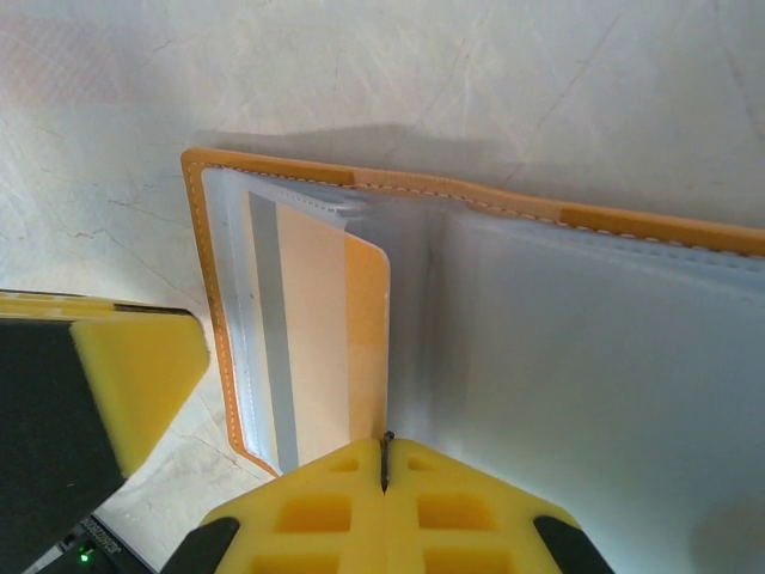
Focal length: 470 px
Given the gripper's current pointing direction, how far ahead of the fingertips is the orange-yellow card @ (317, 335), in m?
0.022 metres.
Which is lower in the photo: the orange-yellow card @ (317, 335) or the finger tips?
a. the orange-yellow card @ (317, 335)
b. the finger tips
b
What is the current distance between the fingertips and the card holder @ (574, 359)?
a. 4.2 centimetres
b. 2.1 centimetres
a
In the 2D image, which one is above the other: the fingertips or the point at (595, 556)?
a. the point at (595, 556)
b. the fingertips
b
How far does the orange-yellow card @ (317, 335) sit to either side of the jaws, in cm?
Left: 1.5 centimetres.
